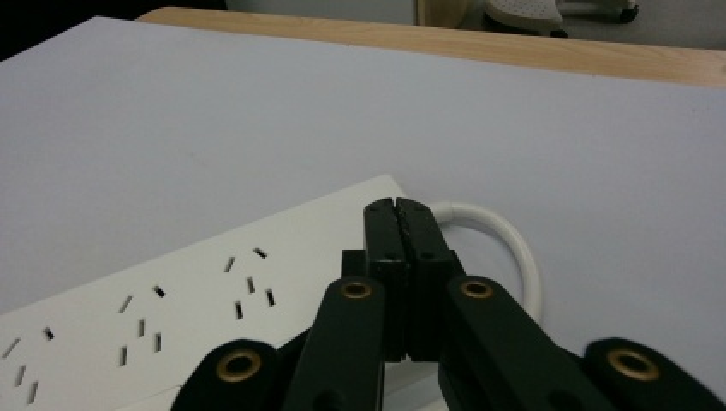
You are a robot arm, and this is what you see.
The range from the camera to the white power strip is 0.138 m.
